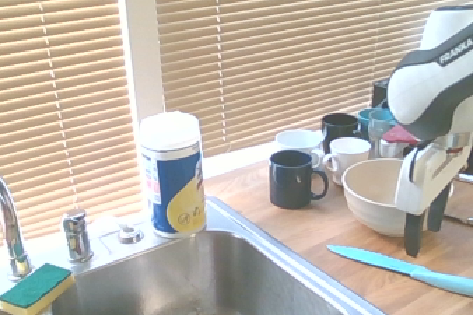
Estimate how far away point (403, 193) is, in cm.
72.0
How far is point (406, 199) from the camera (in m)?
0.719
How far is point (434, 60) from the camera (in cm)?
57.0
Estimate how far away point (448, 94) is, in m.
0.558
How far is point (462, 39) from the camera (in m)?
0.534
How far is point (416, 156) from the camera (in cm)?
69.7
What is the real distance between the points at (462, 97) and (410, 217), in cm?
26.5
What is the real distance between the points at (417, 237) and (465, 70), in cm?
32.0
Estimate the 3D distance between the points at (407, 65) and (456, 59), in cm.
7.0
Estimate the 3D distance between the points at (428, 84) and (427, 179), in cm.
17.6
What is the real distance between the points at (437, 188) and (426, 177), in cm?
6.6
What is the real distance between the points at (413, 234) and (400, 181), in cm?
11.0
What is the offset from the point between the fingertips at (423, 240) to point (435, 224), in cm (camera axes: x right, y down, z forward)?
2.8, -2.0, 2.2
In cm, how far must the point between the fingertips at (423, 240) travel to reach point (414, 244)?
5.6
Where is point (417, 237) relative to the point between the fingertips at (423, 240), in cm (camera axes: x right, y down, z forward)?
-3.1, -1.3, -5.6
